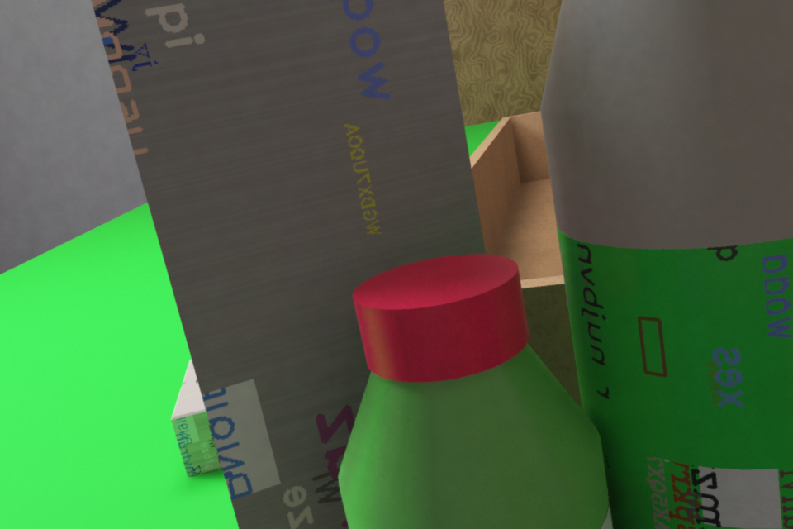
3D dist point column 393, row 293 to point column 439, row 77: 5.3 centimetres
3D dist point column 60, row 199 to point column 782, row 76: 332.4 centimetres
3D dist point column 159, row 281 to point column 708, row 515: 64.6 centimetres
